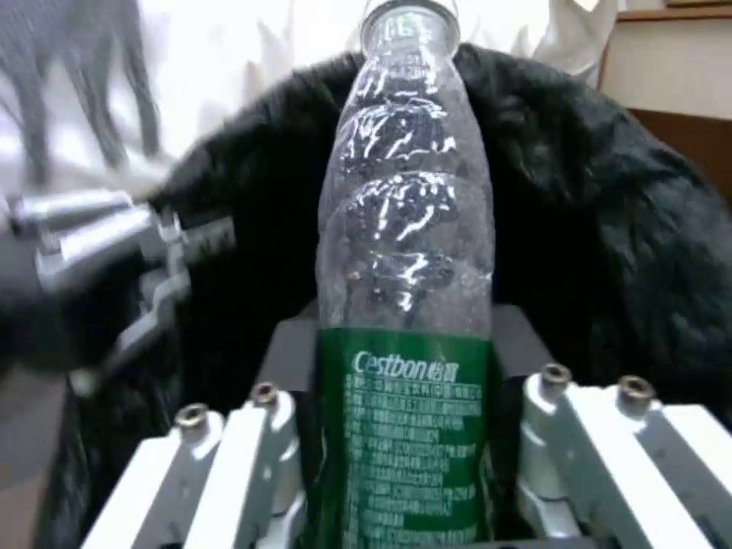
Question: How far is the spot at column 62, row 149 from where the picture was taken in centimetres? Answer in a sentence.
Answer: That's 35.1cm.

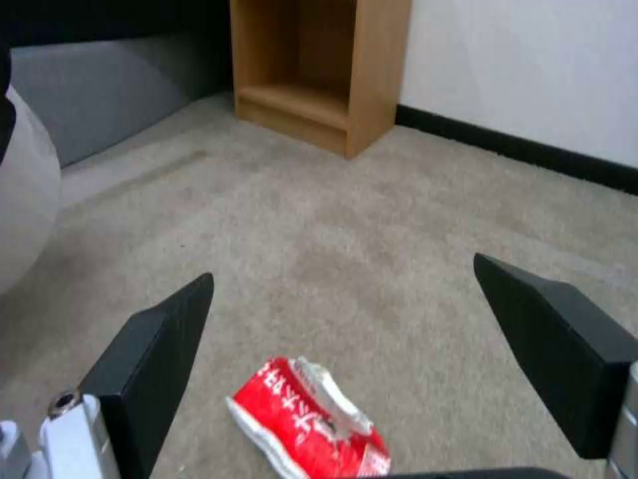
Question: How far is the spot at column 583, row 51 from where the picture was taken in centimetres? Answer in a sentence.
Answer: That's 76.3cm.

